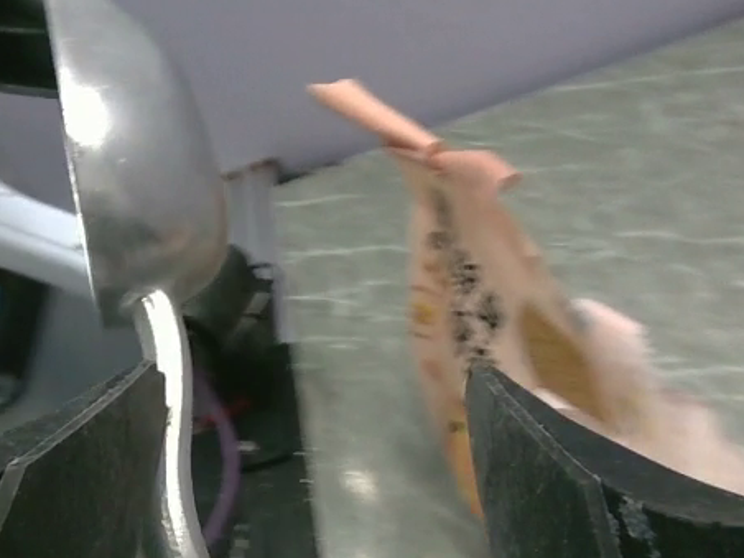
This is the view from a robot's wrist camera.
1. Which way should I slide the crop box to centre the tan-orange bag near (488, 302), right or left?
Right.
2. If the left and right halves of the photo were swapped, would the part of the tan-orange bag near (488, 302) end up in the right half?
No.
3. To keep the scoop near (145, 175) in the shot while discarding one half, left or right, which half goes?
Right.
